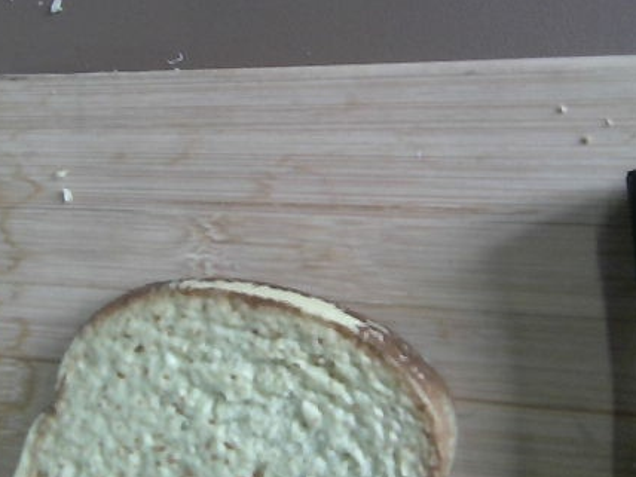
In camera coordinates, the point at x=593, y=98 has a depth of 6.7 inches.
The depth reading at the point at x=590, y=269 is 6.8 inches.
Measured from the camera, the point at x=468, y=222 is 7.0 inches away.
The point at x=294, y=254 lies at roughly 7.3 inches from the camera.
